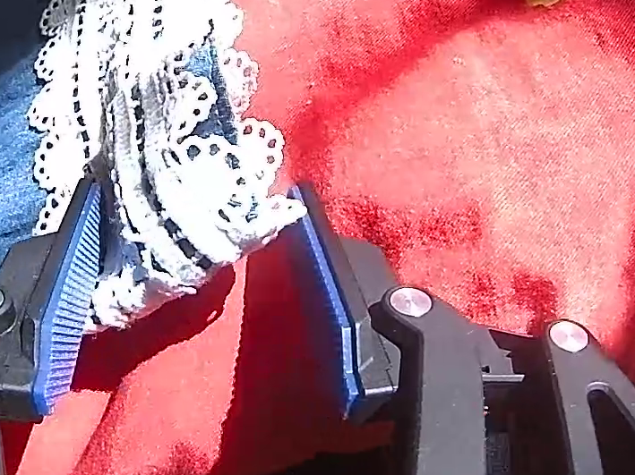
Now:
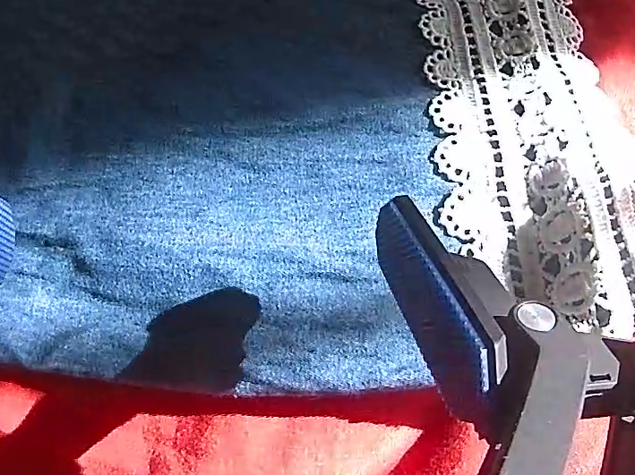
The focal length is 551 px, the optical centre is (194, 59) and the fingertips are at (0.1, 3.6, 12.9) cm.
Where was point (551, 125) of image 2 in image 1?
[118, 31]
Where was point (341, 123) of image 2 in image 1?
out of view
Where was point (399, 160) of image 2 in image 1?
[8, 126]
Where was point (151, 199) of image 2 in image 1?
out of view
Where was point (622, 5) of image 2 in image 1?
out of view
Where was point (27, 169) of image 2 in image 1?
out of view
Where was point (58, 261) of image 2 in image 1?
out of view
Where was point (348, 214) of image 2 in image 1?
out of view
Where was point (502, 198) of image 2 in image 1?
[83, 132]
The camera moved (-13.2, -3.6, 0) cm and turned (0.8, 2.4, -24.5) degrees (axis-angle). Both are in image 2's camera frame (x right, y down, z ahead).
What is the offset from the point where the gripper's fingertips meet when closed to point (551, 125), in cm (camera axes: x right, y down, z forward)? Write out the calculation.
In image 1: (118, 31)
Lens distortion: too large to triangulate
Depth: about 14.6 cm
Right of the camera: about 11.2 cm
Down from the camera: about 2.1 cm
From the fingertips = (right, down, depth) - fingertips = (11.2, 2.1, 14.6) - (0.1, 3.6, 12.9) = (11.1, -1.5, 1.7) cm
Would closing now pinch that exact spot? no
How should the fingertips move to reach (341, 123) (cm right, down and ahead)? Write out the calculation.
In image 1: out of view, so can't triangulate
Depth: about 17.7 cm
Right of the camera: about 4.9 cm
Down from the camera: about 2.1 cm
From the fingertips = (right, down, depth) - fingertips = (4.9, 2.1, 17.7) - (0.1, 3.6, 12.9) = (4.8, -1.5, 4.8) cm
Would closing now pinch that exact spot? no
